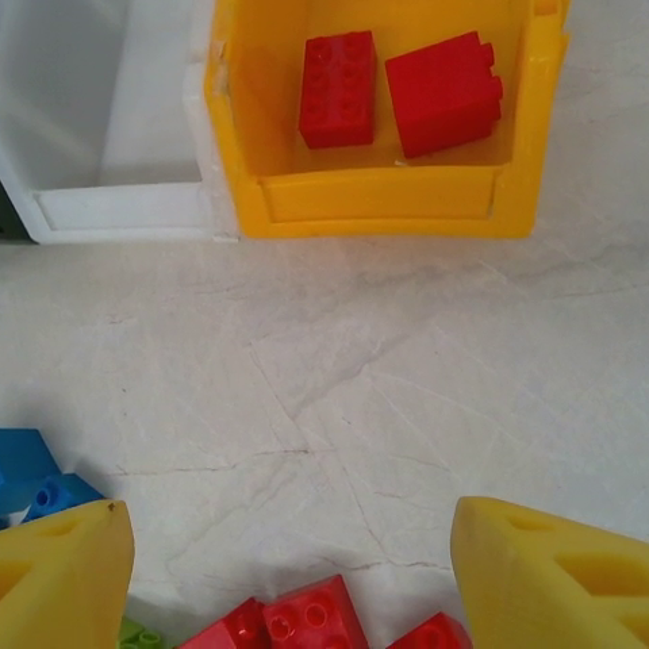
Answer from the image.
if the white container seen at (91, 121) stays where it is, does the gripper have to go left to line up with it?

yes

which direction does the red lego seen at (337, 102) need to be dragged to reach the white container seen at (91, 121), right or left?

left

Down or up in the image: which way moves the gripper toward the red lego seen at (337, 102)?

up

